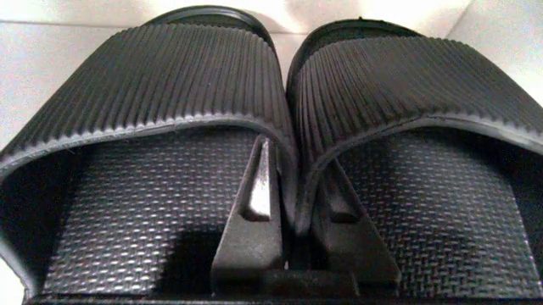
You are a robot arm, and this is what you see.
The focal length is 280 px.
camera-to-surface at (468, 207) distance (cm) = 12.1
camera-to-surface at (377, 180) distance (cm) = 12.6
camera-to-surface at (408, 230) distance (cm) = 11.6
